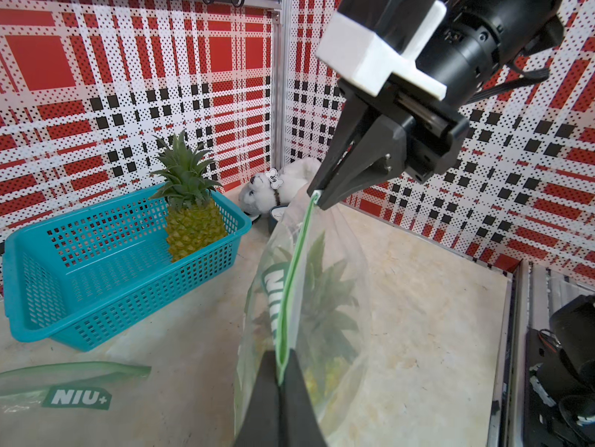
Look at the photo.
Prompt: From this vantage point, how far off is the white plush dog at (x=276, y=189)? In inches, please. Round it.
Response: 25 inches.

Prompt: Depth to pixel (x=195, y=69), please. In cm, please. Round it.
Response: 58 centimeters.

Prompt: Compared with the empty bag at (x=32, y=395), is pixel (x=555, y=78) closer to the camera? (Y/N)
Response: N.

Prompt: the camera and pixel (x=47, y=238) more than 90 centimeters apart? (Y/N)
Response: N.

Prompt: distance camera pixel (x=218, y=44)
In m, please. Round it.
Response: 0.60 meters.

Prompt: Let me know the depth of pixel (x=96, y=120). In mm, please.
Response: 463 millimeters.

